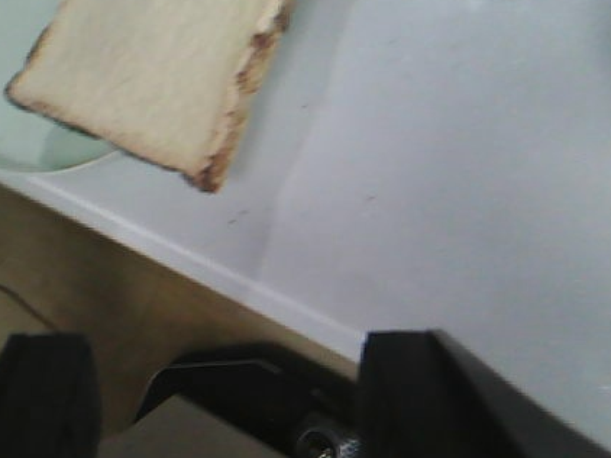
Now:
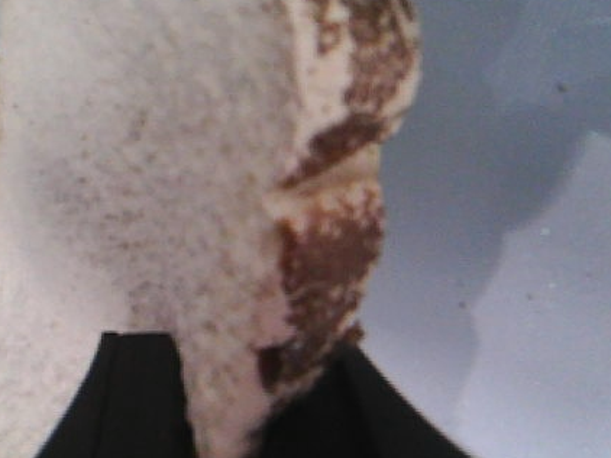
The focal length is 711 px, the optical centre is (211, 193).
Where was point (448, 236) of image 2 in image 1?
[323, 11]
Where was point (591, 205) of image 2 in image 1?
out of view
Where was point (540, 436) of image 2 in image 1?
[356, 92]
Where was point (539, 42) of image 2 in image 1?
out of view
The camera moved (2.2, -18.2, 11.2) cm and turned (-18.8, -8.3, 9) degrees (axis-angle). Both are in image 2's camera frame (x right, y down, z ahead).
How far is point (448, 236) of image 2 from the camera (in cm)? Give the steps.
Match in image 1: (323, 11)
Lens distortion: small
With the camera's turn undone = (323, 11) rotated by (18.8, 8.3, -9) degrees = (403, -312)
Shift in y = -312 - 236 = -548 px
Pixels from centre = -312 - 193 = -505 px
Depth = (focal length * move down - pixels from centre * move ahead) / shift = (711 * (-18.2) - (-505) * 11.2) / (-548) = (-12940.2 - (-5656)) / (-548) = -7284.2 / (-548) = 13.3 cm
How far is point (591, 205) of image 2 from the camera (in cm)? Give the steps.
Match in image 1: out of view, so can't triangulate
Depth by eye ≈ 11.9 cm
